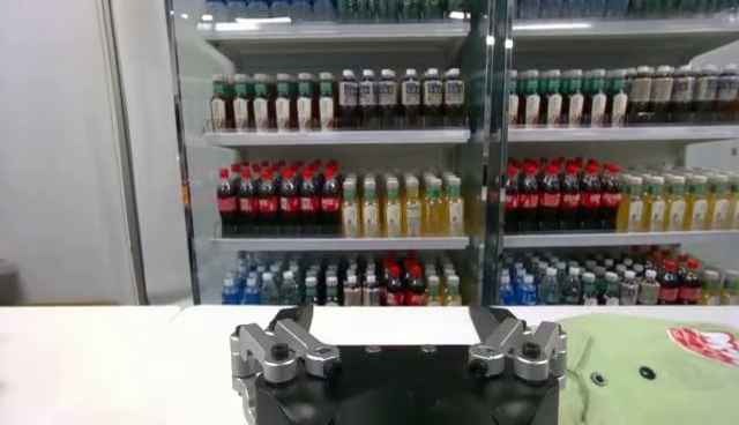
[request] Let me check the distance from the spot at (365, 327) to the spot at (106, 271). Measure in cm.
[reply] Around 199.1cm
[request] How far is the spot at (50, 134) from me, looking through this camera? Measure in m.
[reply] Around 1.845m
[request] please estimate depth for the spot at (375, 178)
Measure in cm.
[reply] Around 141.4cm
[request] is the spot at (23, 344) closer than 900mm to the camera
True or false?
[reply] True
